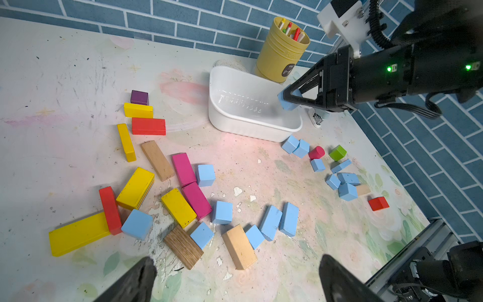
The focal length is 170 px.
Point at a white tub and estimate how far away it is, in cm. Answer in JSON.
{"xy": [250, 125], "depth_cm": 38.0}
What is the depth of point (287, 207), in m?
0.36
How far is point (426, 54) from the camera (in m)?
0.18
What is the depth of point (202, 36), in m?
0.53
